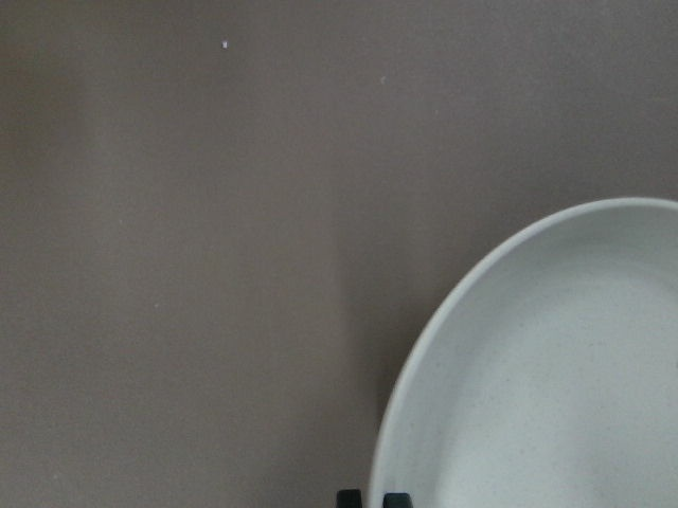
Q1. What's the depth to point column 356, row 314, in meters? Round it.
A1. About 0.18 m from the camera.

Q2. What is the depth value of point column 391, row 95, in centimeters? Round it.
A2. 19 cm.

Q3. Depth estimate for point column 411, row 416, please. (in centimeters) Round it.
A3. I'd estimate 17 cm.

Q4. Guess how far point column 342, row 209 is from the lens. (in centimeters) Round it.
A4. It's 18 cm away.

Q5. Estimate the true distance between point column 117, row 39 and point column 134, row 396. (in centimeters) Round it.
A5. Looks like 13 cm.

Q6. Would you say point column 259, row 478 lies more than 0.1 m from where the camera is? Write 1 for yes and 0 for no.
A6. 1

